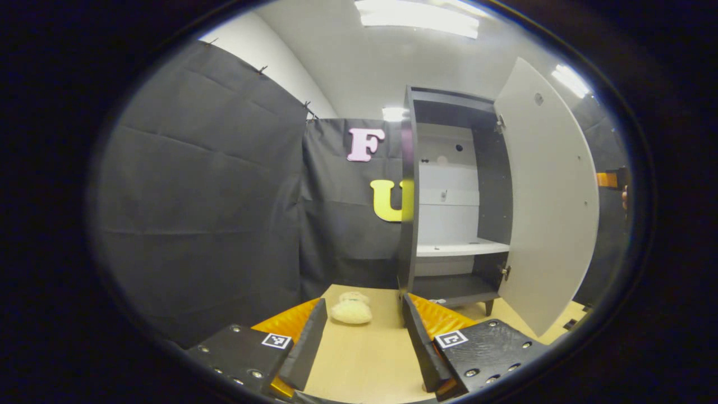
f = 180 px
Input: Tell me how far into the scene pixel (280, 178) sits, measured from the camera. Reply in plain English.
Output: Depth: 1.118 m.
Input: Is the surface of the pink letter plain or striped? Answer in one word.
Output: Plain
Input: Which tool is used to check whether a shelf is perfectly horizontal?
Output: A spirit level
Input: Please report the distance between the lens and the cream plush toy at pixel (351, 308). Reply in plain English.
Output: It's roughly 0.593 m from the lens.
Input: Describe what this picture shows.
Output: A fisheye view past two gripper fingers shows a soft pale toy on a wooden surface, an open cabinet, and colourful letters on a black curtain.
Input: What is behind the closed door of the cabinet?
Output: The cabinet door is actually open.
Input: Find the depth of pixel (251, 141). Reply in plain English.
Output: Roughly 0.862 m from the viewpoint.
